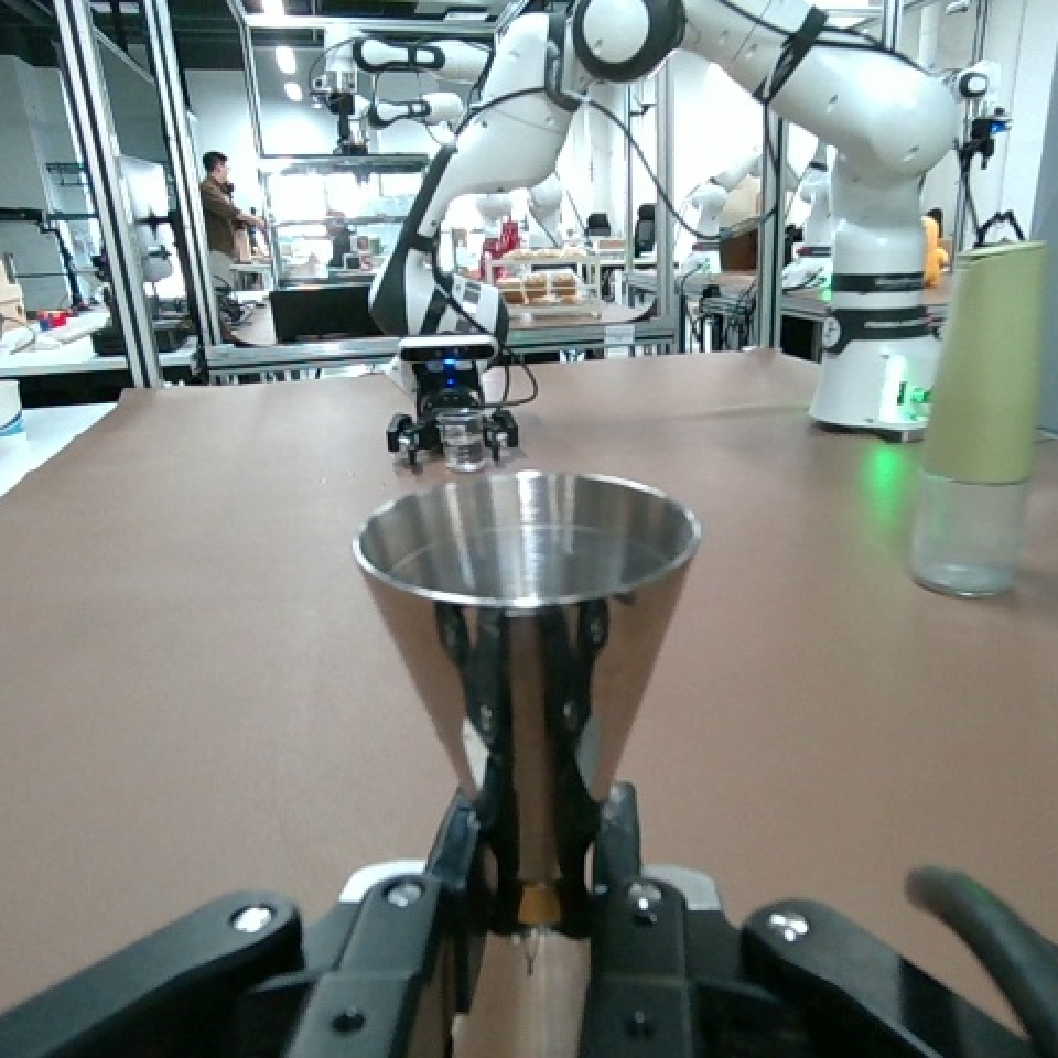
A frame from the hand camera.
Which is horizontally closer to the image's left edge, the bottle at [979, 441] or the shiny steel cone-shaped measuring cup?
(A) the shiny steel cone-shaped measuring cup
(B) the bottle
(A) the shiny steel cone-shaped measuring cup
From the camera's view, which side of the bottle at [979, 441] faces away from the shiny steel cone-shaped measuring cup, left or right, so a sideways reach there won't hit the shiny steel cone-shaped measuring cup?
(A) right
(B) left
(A) right
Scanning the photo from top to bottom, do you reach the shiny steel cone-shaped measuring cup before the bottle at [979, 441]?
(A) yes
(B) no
(B) no
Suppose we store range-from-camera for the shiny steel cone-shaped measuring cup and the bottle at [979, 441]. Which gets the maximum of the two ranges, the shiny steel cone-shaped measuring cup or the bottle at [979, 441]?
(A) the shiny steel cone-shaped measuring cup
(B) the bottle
(B) the bottle
